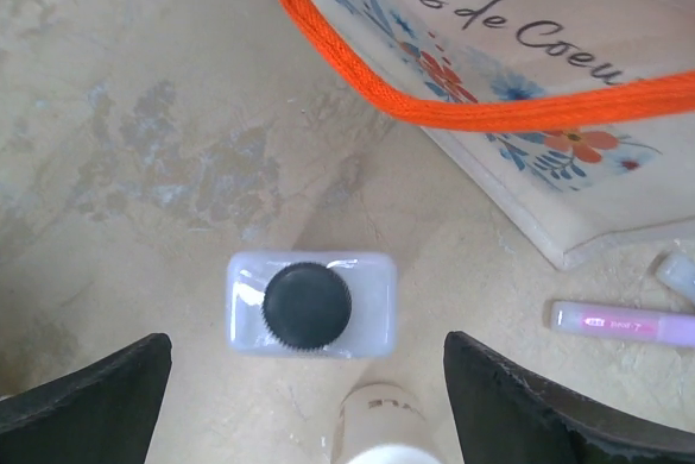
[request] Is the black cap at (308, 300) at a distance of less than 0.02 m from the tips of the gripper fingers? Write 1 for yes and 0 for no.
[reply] 0
